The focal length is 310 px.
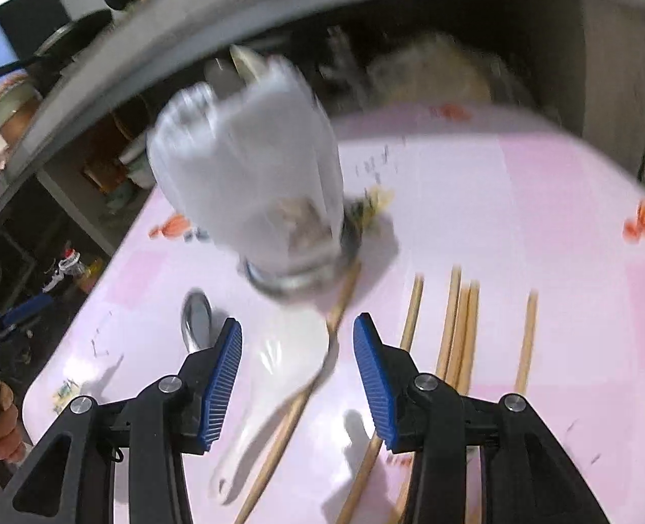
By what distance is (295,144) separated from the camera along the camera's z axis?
0.17m

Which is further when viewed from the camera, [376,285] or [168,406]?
[376,285]

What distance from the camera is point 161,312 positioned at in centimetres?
31.3

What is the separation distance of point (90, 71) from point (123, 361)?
44.1cm

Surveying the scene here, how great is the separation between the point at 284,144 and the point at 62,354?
1.424ft

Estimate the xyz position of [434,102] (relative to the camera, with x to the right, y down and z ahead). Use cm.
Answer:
(16.4, -22.4, 38.3)

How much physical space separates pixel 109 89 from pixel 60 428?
577 mm

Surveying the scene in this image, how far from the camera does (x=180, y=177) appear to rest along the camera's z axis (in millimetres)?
169

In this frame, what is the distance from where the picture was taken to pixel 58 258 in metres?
0.98

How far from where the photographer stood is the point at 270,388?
0.22m

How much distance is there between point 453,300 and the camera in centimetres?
21.6

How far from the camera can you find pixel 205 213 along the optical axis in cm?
18.3

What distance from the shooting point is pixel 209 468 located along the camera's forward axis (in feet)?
0.62

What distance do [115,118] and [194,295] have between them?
1061 millimetres

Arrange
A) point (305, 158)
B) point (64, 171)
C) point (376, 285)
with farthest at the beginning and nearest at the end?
point (64, 171), point (376, 285), point (305, 158)

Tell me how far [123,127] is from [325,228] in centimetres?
113.5

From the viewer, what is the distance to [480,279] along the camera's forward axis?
221 mm

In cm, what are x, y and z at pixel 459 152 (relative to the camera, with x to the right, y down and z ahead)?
(15.8, -12.1, 31.5)

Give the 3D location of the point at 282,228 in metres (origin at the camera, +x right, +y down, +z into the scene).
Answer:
(-0.027, -0.022, 0.207)

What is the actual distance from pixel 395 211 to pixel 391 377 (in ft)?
0.75

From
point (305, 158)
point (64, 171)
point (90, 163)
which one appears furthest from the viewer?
point (90, 163)

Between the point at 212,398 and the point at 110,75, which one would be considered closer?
the point at 212,398

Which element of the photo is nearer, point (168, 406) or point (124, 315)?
point (168, 406)
